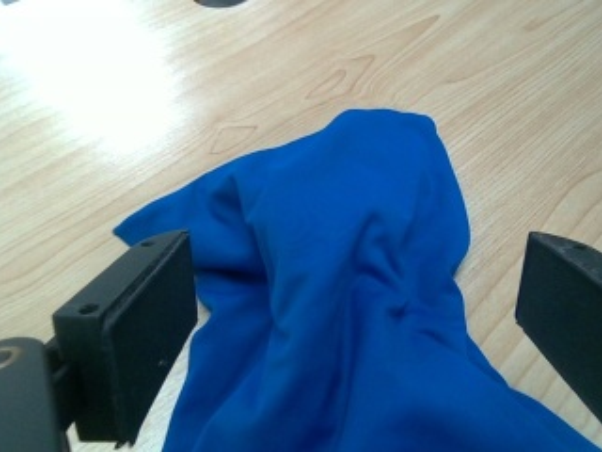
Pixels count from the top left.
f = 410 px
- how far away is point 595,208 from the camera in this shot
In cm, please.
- about 20.3 cm
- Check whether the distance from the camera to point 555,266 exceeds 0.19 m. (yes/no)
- no
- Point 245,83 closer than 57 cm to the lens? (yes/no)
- yes
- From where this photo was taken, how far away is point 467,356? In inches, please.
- about 6.0 in
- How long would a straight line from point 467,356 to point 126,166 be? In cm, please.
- about 18.9 cm
